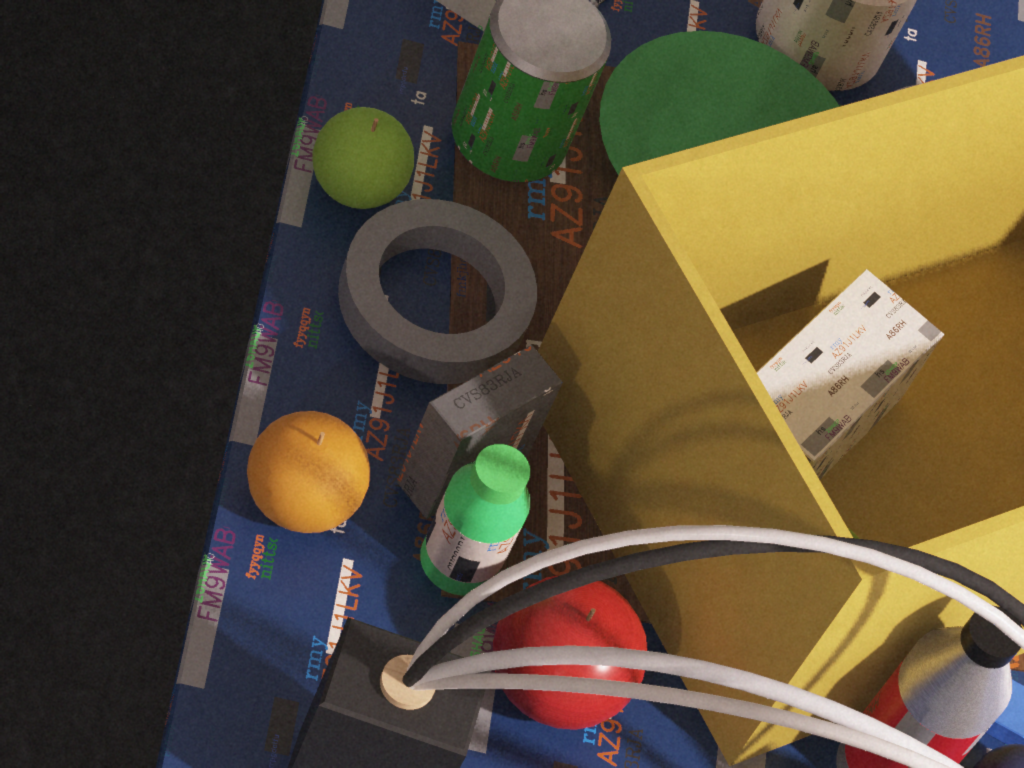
the bottle at <477, 520> depth estimate: 5 ft
d(the spot at pixel <61, 71>, the bottle at <477, 520>): 5 ft
true distance the spot at pixel <981, 370> to the spot at pixel <904, 647>: 1 ft
larger camera distance the spot at pixel <811, 572> or the spot at pixel <981, 370>: the spot at pixel <981, 370>
the box at <478, 423> z-depth: 5 ft
the spot at pixel <904, 647>-the spot at pixel <61, 71> closer to camera: the spot at pixel <904, 647>
